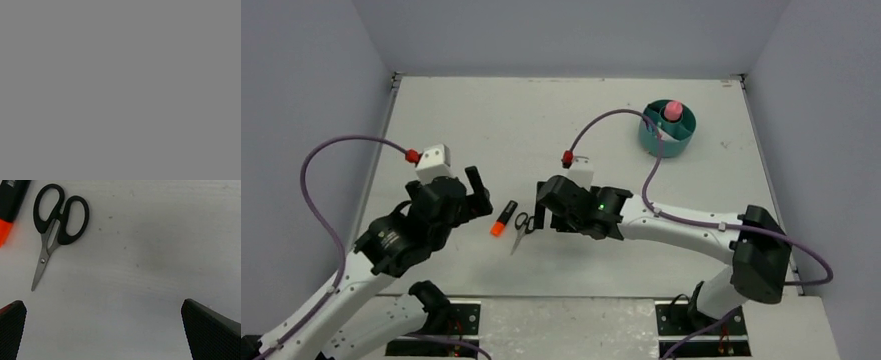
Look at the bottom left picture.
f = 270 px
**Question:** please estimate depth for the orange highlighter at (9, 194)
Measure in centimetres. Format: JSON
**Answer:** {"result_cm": 25.8}

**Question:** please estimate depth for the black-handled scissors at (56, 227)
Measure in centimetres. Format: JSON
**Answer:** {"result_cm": 26.6}

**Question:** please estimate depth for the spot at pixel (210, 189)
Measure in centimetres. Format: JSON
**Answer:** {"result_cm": 22.7}

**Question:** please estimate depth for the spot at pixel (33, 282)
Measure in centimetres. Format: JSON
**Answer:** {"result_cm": 28.8}

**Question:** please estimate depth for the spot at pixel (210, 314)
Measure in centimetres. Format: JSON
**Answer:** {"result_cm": 11.8}

